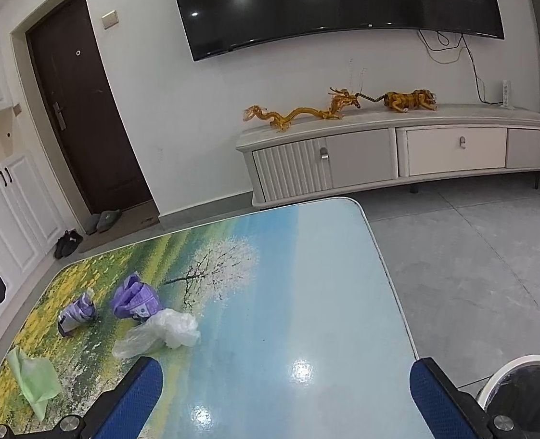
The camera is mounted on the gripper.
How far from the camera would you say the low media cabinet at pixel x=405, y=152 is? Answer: 114.9 centimeters
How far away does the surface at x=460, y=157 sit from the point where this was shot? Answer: 113.3 centimeters
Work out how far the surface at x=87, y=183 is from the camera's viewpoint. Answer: 220.8 centimeters
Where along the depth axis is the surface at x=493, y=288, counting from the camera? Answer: 72.6 centimeters
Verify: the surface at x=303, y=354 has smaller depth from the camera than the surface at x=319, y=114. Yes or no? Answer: Yes
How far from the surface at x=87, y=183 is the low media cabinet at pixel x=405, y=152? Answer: 237.7 centimeters
